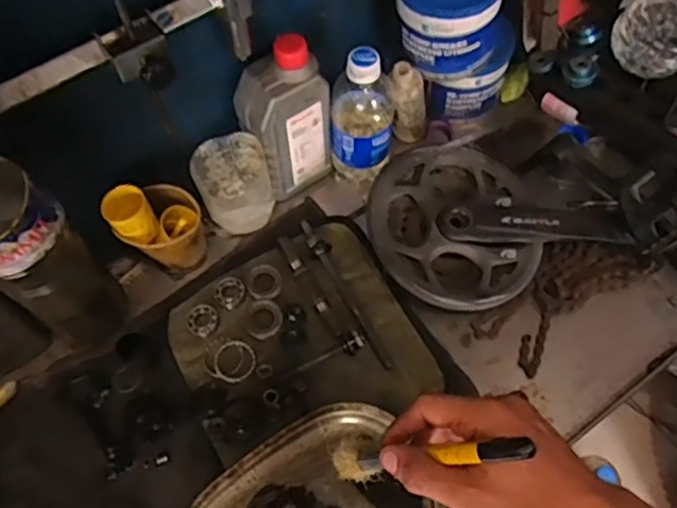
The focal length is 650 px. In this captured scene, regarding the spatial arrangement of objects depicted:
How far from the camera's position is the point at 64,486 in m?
0.578

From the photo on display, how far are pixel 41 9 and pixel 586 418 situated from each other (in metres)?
0.548

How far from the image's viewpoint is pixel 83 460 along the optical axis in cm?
58.9

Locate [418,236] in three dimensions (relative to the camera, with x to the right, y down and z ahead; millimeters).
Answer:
(81, -18, 663)

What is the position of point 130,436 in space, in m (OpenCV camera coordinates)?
(-0.191, 0.167, 0.598)

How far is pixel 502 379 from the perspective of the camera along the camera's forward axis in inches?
23.72

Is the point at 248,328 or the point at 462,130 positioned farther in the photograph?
the point at 462,130

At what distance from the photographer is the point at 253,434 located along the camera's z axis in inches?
23.07

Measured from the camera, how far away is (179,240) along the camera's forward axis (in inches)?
23.98

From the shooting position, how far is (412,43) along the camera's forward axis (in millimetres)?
646

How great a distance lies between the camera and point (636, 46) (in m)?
0.700

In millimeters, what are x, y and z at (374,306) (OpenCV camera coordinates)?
(35, 52, 641)

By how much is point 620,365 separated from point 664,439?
95.2cm

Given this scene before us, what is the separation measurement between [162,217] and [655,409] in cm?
121.9

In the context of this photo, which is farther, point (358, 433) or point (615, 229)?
point (615, 229)

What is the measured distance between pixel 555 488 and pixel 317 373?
0.260 m

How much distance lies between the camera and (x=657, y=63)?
0.699 m

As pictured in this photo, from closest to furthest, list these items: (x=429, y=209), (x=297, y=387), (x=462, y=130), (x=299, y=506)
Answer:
(x=299, y=506), (x=297, y=387), (x=429, y=209), (x=462, y=130)

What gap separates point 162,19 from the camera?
0.496m

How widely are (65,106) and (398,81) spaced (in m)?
0.310

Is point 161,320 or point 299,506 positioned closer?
point 299,506

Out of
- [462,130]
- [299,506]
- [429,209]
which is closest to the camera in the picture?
[299,506]

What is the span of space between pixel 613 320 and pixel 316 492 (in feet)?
1.038
